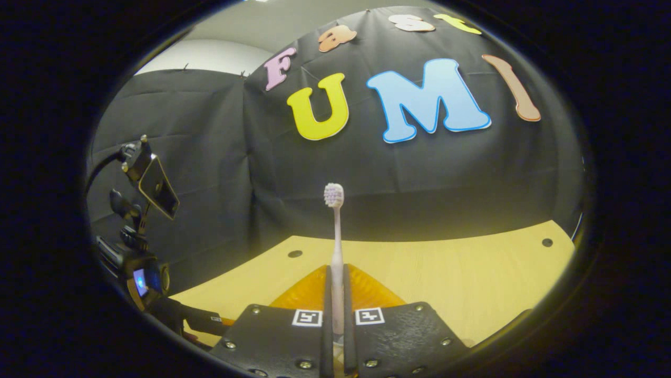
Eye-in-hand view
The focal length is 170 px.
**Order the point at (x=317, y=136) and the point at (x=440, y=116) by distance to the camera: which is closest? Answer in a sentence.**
Out of the point at (x=317, y=136) and the point at (x=440, y=116), closest to the camera is the point at (x=440, y=116).

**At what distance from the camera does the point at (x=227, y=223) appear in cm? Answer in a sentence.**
The depth of the point at (x=227, y=223) is 93.6 cm.

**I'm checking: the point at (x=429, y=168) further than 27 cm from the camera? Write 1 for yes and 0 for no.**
1

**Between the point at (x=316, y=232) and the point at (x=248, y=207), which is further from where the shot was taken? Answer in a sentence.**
Out of the point at (x=248, y=207) and the point at (x=316, y=232), the one further from the camera is the point at (x=248, y=207).

